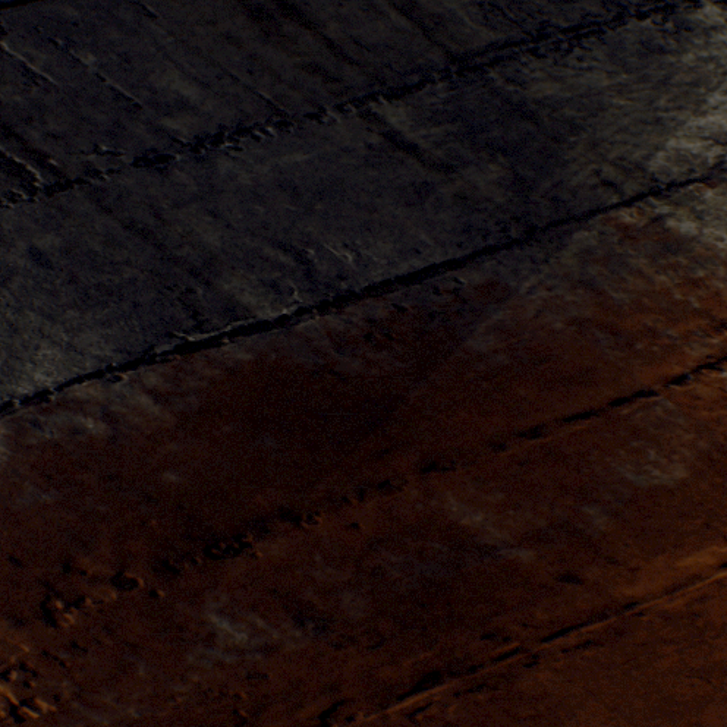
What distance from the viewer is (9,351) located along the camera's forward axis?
1.99 ft

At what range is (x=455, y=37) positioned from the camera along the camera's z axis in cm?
70

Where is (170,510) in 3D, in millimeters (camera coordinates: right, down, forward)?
(-263, 197, 630)

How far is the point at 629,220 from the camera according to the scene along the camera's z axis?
73 cm

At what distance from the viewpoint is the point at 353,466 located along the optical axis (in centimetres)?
66

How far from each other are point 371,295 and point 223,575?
434mm

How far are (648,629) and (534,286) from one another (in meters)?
0.51

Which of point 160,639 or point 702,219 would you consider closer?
point 160,639

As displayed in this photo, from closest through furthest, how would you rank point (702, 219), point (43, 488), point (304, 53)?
point (43, 488), point (304, 53), point (702, 219)

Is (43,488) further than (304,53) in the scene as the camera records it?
No

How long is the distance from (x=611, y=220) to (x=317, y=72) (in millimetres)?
493

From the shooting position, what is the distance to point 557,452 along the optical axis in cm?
70

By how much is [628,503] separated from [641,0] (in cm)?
77

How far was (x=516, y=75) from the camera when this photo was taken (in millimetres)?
708

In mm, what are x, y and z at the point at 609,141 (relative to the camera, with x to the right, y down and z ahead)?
(372, -341, 725)

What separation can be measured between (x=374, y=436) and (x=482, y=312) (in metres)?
0.24

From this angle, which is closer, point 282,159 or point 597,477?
point 282,159

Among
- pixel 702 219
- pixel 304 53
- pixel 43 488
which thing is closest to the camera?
pixel 43 488

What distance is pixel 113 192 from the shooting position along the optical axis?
627 millimetres

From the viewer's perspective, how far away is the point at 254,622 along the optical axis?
0.64 m

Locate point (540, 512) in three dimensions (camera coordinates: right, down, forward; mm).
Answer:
(247, 208, 696)

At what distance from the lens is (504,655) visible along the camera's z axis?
685mm

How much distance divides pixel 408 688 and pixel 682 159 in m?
0.87
